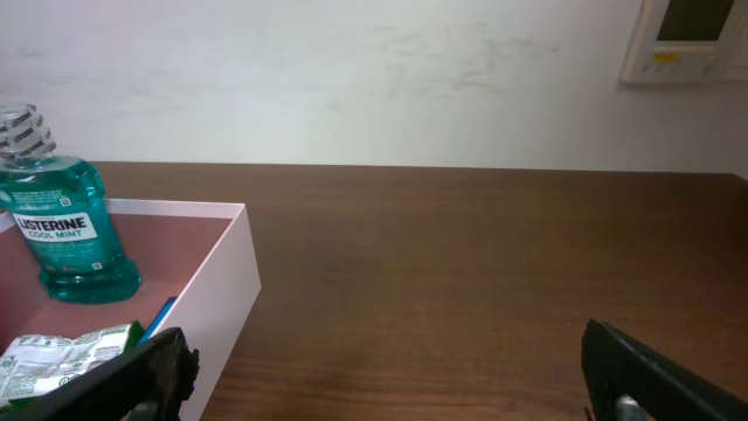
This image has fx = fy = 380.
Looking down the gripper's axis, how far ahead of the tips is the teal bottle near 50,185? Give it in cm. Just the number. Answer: 18.7
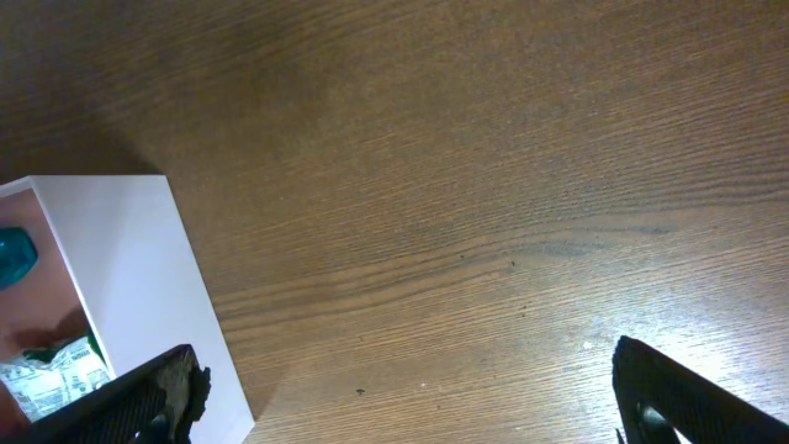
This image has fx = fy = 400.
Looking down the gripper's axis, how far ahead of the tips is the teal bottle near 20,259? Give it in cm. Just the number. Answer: 16.9
